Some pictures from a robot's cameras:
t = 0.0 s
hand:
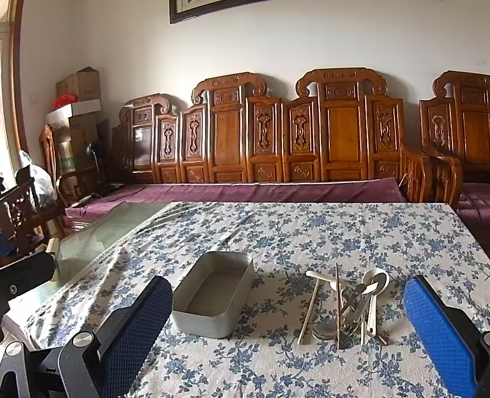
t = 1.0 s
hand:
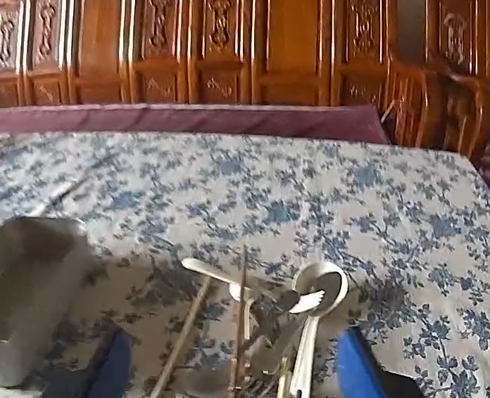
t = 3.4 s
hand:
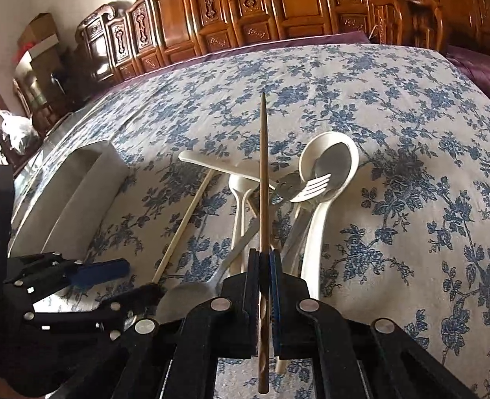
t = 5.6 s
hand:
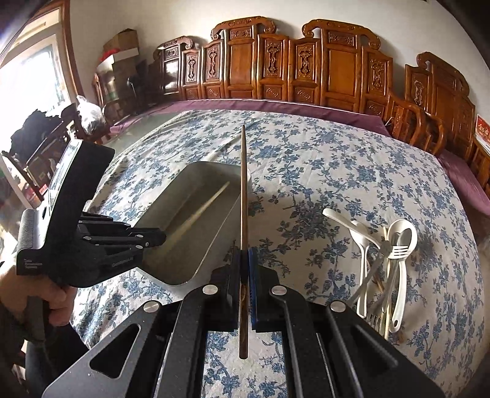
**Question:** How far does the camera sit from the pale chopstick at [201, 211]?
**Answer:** 309 mm

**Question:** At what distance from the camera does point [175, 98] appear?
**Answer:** 1430 mm

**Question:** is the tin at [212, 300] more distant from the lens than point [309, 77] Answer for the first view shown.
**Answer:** no

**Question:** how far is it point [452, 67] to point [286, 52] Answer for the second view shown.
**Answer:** 562 mm

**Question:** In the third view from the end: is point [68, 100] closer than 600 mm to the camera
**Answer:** no

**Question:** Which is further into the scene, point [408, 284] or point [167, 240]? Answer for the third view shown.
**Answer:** point [167, 240]

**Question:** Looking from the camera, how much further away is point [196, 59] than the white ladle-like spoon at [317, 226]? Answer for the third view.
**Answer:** 931 mm

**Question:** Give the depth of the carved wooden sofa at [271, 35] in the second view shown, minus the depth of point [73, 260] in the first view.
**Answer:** 596 mm

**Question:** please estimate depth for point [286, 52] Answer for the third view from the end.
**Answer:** 1382 mm

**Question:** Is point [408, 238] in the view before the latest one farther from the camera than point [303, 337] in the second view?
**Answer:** no

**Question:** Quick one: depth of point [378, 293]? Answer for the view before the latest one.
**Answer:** 132 mm

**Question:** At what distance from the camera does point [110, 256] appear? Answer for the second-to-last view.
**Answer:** 219 mm

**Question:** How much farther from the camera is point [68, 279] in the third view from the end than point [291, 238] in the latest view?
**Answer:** 151 mm

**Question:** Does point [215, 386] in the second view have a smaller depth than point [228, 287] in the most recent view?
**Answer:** no

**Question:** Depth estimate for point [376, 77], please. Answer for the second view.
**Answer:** 1350 mm

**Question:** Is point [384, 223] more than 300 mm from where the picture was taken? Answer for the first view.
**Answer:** yes

